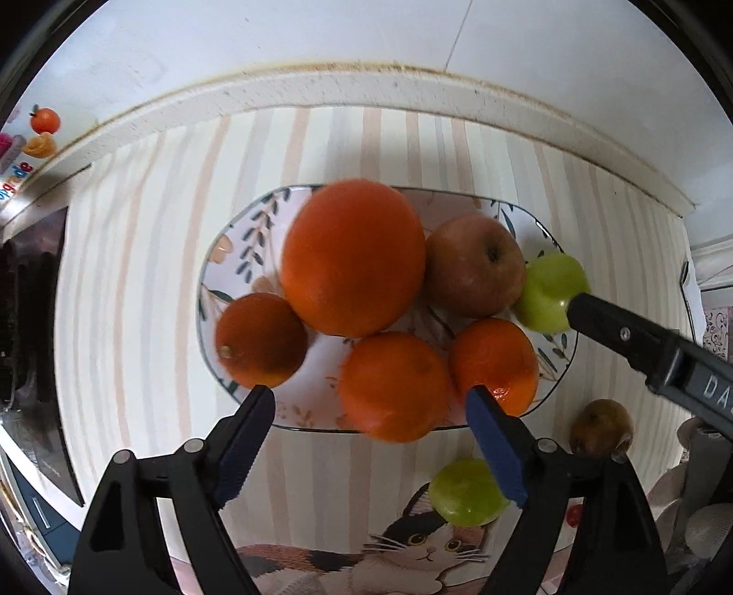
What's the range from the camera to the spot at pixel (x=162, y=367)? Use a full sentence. The camera's distance to the spot at pixel (x=162, y=367) comes out to 180 mm.
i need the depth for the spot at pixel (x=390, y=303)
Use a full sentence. The camera's distance to the spot at pixel (x=390, y=303) comes out to 131 mm.
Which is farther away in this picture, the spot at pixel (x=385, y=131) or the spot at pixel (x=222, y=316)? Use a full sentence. Of the two, the spot at pixel (x=385, y=131) and the spot at pixel (x=222, y=316), the farther is the spot at pixel (x=385, y=131).
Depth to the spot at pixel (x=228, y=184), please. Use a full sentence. In this image, the depth of the spot at pixel (x=228, y=184) is roughly 195 mm.
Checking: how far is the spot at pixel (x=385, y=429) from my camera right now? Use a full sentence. The spot at pixel (x=385, y=429) sits 129 mm from the camera.
